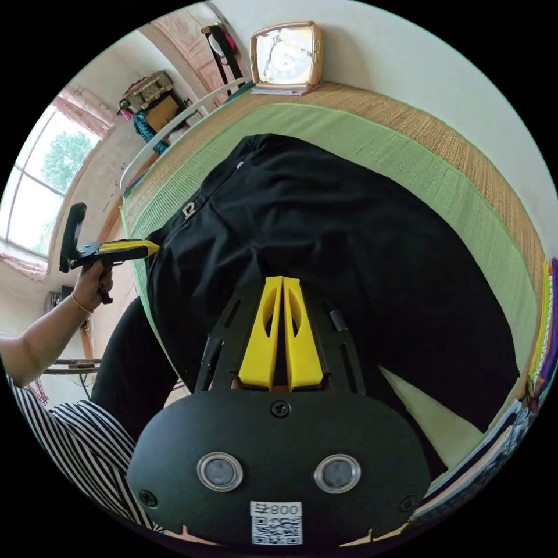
Prompt: Along the camera's depth axis, how much farther is the point at column 346, row 169 than the point at column 404, row 351? Reply in plain English.
Response: Relative to the point at column 404, row 351, the point at column 346, row 169 is further back by 0.062 m.

Prompt: The point at column 176, row 172 is how far from the camera? Reply in plain English.
Response: Measured from the camera, the point at column 176, row 172 is 0.353 m away.

Prompt: Find how much deeper the point at column 182, row 207 is than the point at column 275, row 254 in this image. Reply in plain English.
Response: The offset in depth of the point at column 182, row 207 relative to the point at column 275, row 254 is 0.094 m.

Prompt: distance camera the point at column 213, row 169
Reply in plain English.
Response: The point at column 213, row 169 sits 0.281 m from the camera.

Prompt: What depth would a depth sensor at the camera report for the point at column 344, row 246? Reply in plain English.
Response: Relative to the camera, the point at column 344, row 246 sits at a depth of 0.192 m.

Prompt: Measure how far the point at column 346, row 169 and the point at column 213, row 169 are from each other. Reply in plain English.
Response: The distance of the point at column 346, row 169 from the point at column 213, row 169 is about 0.266 m.

